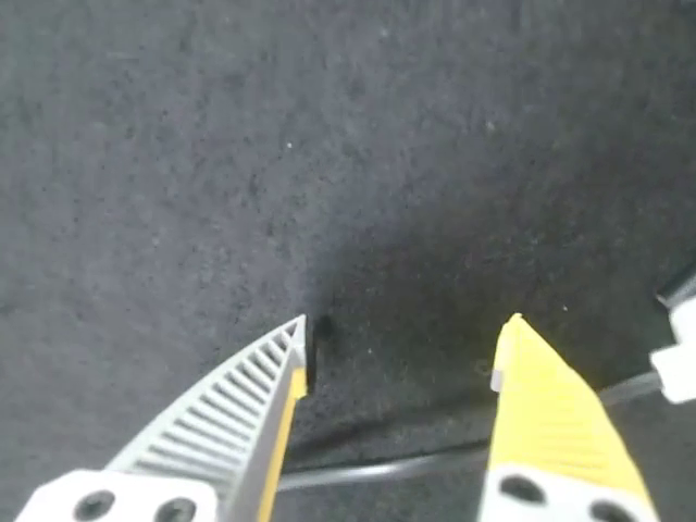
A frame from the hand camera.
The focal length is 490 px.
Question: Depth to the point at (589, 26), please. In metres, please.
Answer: 0.104

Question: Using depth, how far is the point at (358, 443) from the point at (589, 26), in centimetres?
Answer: 11.4

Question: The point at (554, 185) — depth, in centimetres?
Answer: 11.3

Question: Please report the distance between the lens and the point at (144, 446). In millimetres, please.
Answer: 84

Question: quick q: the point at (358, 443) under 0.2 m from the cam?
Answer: Yes

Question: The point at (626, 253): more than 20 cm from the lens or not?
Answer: No

